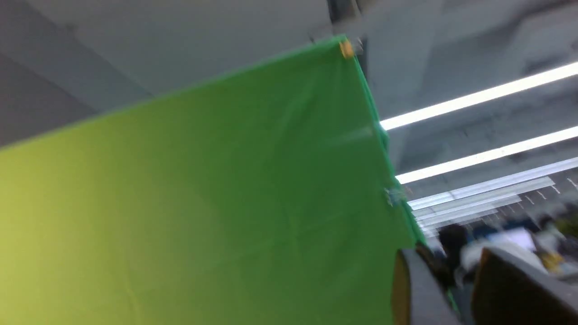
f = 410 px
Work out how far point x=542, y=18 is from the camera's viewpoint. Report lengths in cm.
163 centimeters

